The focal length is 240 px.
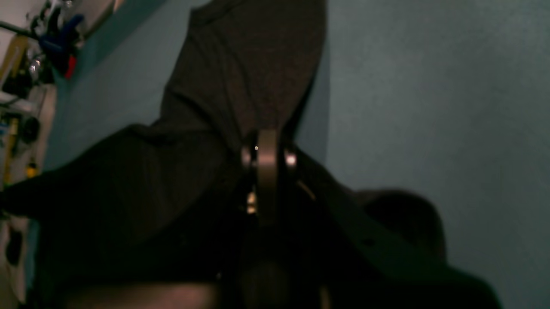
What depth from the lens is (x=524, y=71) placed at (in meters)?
0.106

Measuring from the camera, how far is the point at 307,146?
162 mm

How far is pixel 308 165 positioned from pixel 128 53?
1.294ft

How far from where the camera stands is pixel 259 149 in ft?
0.323

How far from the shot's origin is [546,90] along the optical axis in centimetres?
10.1

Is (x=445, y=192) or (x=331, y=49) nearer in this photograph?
(x=445, y=192)

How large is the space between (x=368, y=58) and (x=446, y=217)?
0.101 metres

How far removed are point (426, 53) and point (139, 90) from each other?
333 millimetres

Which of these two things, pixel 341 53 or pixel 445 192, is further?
pixel 341 53

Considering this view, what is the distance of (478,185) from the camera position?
0.109 meters

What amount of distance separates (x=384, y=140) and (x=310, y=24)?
0.330ft

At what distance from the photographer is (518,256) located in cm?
9.7

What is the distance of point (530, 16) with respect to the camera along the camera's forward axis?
108 millimetres

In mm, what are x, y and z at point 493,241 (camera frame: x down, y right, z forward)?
(38, 96, 103)

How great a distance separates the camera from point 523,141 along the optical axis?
0.337 ft

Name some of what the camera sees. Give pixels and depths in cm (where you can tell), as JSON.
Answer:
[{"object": "sheet", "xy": [429, 85], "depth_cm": 12.7}, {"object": "shirt", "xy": [240, 68]}]

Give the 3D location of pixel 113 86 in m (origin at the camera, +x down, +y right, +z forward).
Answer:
(-0.107, -0.256, 0.369)

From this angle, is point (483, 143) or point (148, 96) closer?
point (483, 143)
